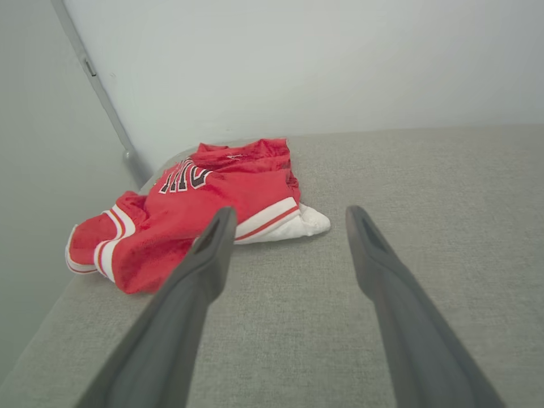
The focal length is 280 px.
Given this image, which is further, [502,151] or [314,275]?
[502,151]

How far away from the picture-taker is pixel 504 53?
472mm

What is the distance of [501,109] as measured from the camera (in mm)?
536

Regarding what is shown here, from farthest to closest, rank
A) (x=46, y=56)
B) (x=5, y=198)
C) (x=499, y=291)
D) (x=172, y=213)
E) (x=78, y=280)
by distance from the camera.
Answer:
(x=46, y=56)
(x=5, y=198)
(x=78, y=280)
(x=172, y=213)
(x=499, y=291)

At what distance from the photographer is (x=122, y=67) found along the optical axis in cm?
62.7

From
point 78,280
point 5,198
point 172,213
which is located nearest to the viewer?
point 172,213

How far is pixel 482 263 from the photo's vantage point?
0.690 ft

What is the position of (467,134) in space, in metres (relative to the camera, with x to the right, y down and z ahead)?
(0.290, -0.103, 0.377)

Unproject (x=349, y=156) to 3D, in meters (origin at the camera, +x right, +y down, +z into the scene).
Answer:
(0.108, -0.067, 0.376)

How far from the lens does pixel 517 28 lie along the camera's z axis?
442 millimetres

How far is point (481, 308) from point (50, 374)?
13.20 inches

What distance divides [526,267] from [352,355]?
160 millimetres

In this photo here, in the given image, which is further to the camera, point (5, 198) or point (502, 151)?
point (5, 198)

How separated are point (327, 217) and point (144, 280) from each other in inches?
6.68

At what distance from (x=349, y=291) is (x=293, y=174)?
162 mm

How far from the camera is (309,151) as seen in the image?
1.332 ft

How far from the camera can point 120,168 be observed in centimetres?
72.9

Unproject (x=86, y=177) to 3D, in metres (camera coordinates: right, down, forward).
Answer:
(-0.398, -0.059, 0.634)

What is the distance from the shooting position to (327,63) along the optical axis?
1.803 ft

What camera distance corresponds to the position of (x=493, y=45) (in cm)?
46.8

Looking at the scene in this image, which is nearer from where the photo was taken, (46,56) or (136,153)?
(46,56)

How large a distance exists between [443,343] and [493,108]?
0.700m

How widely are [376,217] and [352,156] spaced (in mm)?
131
